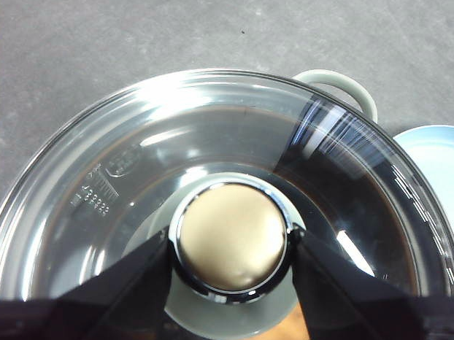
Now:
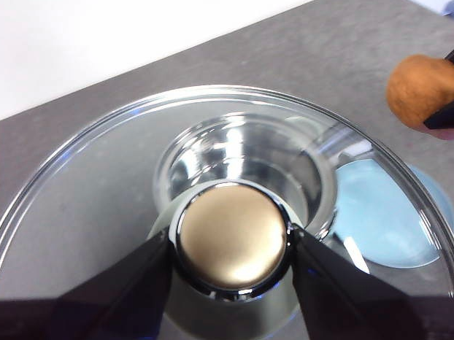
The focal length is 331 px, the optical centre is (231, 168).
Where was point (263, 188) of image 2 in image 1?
moved
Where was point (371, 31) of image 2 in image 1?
out of view
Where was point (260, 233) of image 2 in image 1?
moved
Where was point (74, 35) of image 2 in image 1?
out of view
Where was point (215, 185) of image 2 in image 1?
moved
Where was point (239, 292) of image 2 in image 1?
moved
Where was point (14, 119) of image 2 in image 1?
out of view
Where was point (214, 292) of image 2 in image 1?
moved
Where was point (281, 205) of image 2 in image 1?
moved
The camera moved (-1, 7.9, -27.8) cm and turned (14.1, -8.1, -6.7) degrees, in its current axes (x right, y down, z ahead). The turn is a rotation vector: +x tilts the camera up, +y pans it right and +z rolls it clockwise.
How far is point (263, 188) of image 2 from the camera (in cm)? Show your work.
Match in image 1: it moved, so can't triangulate
Depth ≈ 12.0 cm
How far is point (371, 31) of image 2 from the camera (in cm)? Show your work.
Match in image 1: out of view, so can't triangulate
Depth ≈ 88.1 cm
